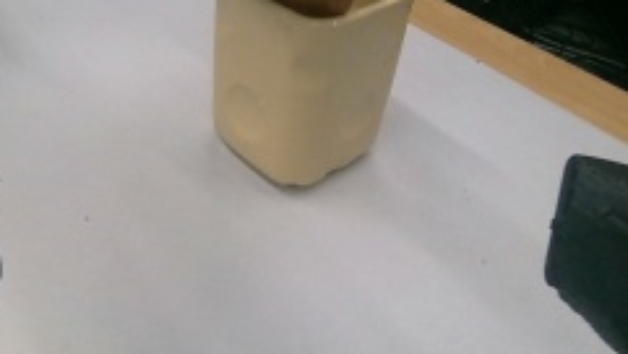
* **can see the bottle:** No
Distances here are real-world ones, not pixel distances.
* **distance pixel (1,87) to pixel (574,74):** 17.7 inches
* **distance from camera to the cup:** 10.4 inches
